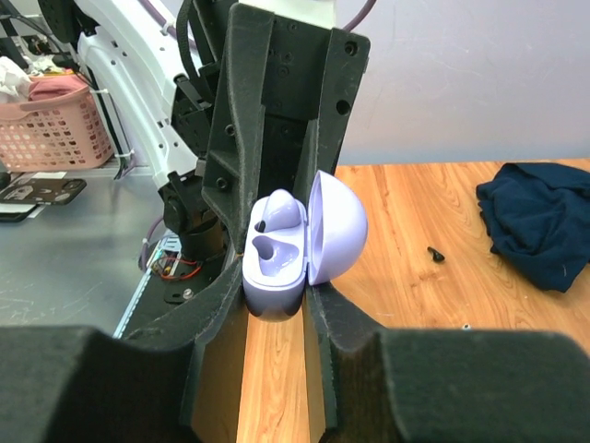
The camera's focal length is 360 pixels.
The Euclidean distance from the gripper fingertips to the well at 264,247 is 2.9 centimeters.
